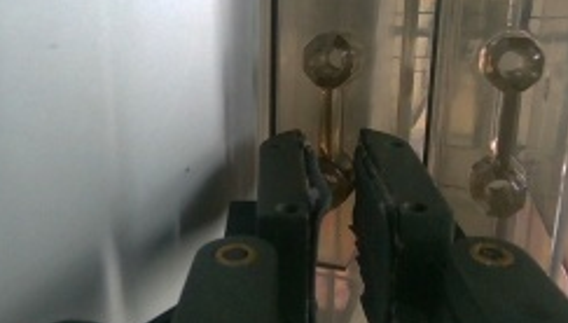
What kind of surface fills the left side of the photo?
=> A smooth, plain, silvery-grey surface fills the left side.
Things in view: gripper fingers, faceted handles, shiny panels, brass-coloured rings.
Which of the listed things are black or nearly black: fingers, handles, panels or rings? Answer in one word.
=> Fingers
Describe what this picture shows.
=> A dark two-fingered gripper reaches toward one of two clear handles with faceted, rounded ends, mounted on shiny, see-through or reflective panels.
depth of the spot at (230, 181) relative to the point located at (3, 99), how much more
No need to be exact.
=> 39 millimeters
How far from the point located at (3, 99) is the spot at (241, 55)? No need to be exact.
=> 57 millimeters
